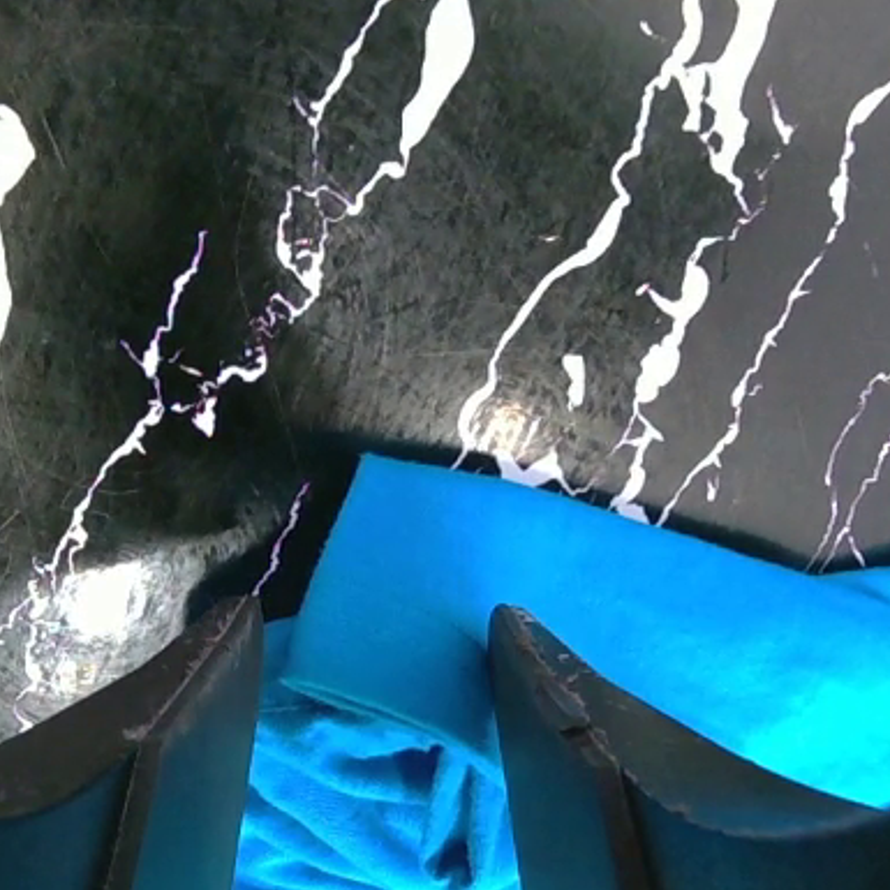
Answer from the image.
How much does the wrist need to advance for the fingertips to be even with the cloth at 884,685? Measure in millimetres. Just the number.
19
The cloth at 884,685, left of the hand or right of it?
right
